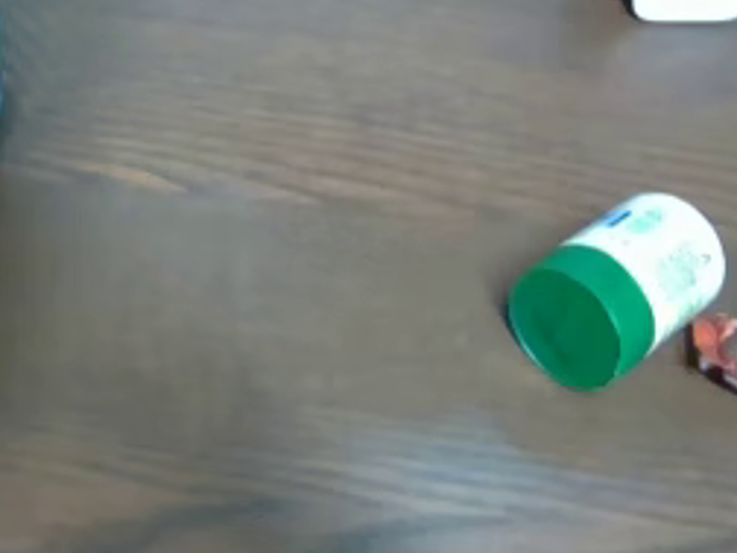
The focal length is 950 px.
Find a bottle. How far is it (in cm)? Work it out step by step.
Pixel: (621, 288)
Opposite edges: (535, 358), (703, 217)
Span in the image = √((703 − 535)² + (358 − 217)²) = 219 px
Actual span ≈ 10.1 cm
Depth = focal length × actual span ÷ span in the image = 950 × 10.1 ÷ 219 = 43.8 cm
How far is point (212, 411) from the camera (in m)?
0.446
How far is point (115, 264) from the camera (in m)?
0.485
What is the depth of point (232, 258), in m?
0.494
